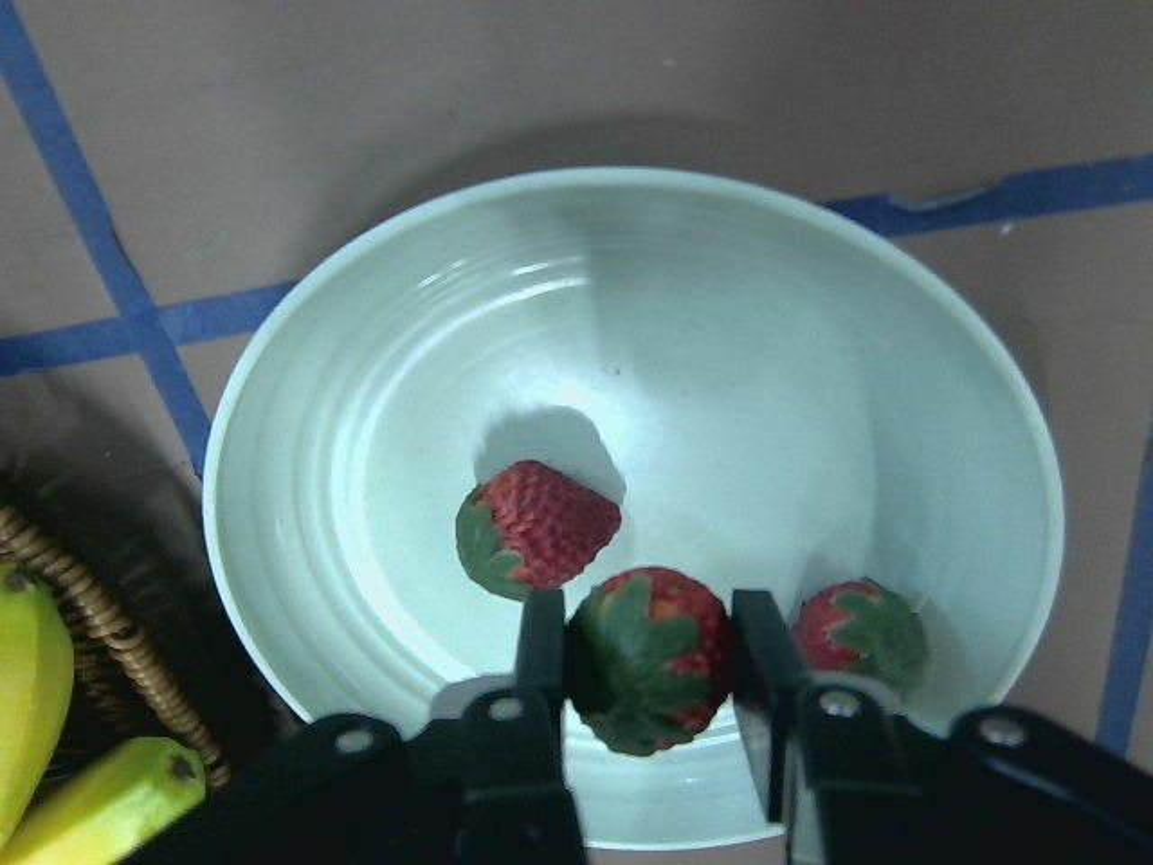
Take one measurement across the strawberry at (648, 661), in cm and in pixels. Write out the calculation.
True span ≈ 3.2 cm
Edges: (648, 568), (648, 755)
Span in the image = 755 - 568 = 187 px
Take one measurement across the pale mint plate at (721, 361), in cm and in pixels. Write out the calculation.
True span ≈ 17.6 cm
Edges: (207, 455), (1050, 446)
Span in the image = sqrt((1050 - 207)^2 + (455 - 446)^2) = 843 px
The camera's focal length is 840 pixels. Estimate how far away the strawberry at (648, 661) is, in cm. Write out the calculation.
Depth = focal length * true span / span in the image = 840 * 3.2 / 187 = 14.4 cm
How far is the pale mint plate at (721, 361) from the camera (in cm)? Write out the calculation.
Depth = focal length * true span / span in the image = 840 * 17.6 / 843 = 17.5 cm
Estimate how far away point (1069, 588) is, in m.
0.221
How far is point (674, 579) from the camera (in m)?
0.148
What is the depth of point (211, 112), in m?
0.174
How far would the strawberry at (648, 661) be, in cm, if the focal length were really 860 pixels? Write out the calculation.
Depth = focal length * true span / span in the image = 860 * 3.2 / 187 = 14.7 cm
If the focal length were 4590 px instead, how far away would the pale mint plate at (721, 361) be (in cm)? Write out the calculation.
Depth = focal length * true span / span in the image = 4590 * 17.6 / 843 = 95.8 cm
